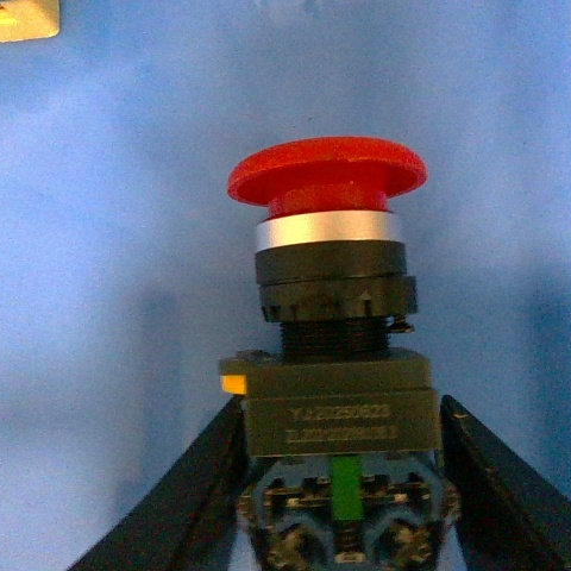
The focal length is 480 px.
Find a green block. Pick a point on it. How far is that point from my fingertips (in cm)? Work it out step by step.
Where the fingertips would meet: pixel (336, 392), depth ≈ 10.2 cm
Green block: pixel (346, 466), depth ≈ 7.5 cm
Ahead = object depth - fingertip depth = 7.5 - 10.2 = -2.7 cm
Right of the fingertips ≈ -0.1 cm
Down from the fingertips ≈ 0.6 cm
Total distance = sqrt(ahead^2 + right^2 + down^2) = sqrt((-2.7)^2 + (-0.1)^2 + 0.6^2) = 2.8 cm
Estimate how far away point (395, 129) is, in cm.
11.9
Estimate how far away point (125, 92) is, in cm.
12.4
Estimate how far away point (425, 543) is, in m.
0.075
